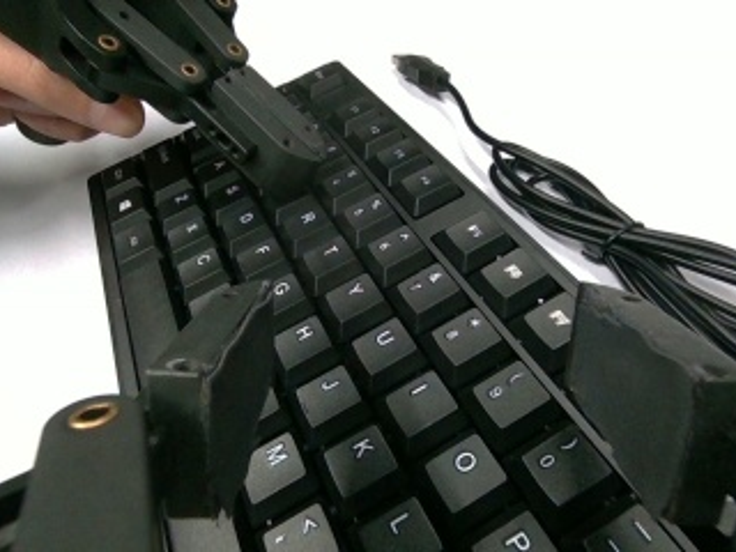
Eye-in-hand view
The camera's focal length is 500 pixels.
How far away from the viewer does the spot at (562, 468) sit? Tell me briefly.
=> About 104 millimetres from the camera.
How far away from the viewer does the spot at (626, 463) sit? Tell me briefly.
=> About 76 millimetres from the camera.
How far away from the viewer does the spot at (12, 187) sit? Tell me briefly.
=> About 255 millimetres from the camera.
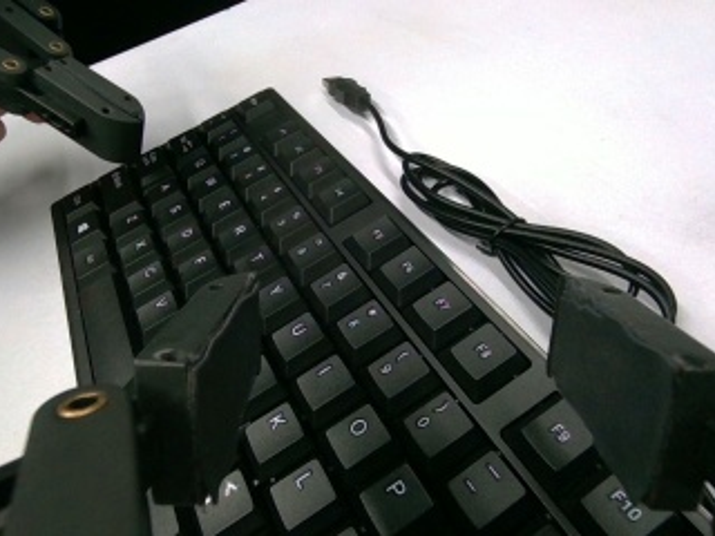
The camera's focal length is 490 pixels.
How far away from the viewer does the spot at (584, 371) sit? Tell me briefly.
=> About 83 millimetres from the camera.
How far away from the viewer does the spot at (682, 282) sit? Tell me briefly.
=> About 158 millimetres from the camera.
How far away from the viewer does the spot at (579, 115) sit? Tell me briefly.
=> About 222 millimetres from the camera.
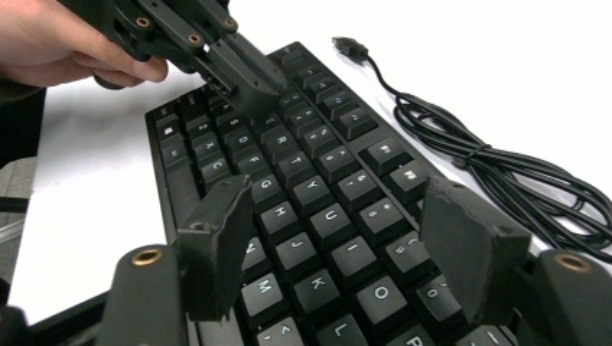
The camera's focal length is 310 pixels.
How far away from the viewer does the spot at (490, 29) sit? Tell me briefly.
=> About 234 millimetres from the camera.
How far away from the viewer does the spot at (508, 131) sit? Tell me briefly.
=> About 172 millimetres from the camera.
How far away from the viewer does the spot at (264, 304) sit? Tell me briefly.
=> About 119 millimetres from the camera.
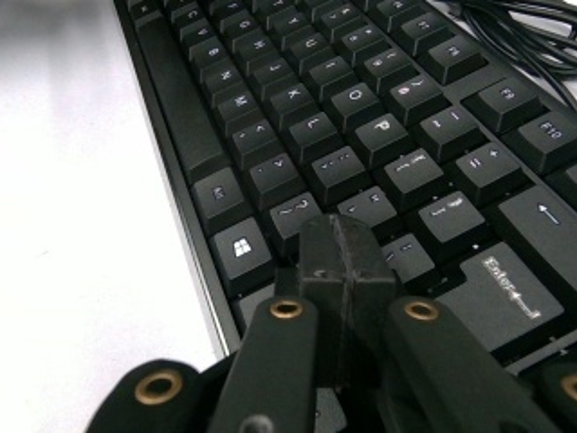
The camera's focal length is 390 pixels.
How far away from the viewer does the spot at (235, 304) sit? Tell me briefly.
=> About 113 millimetres from the camera.
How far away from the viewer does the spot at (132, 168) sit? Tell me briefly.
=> About 172 millimetres from the camera.
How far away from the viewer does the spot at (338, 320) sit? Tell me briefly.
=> About 71 millimetres from the camera.
